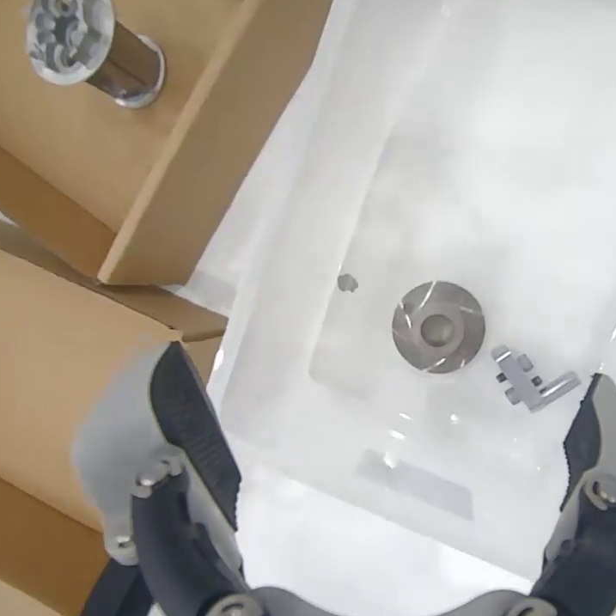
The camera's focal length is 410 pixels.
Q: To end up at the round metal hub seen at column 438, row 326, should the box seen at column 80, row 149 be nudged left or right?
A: right
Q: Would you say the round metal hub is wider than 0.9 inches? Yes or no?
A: yes
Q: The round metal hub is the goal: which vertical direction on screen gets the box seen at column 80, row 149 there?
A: down
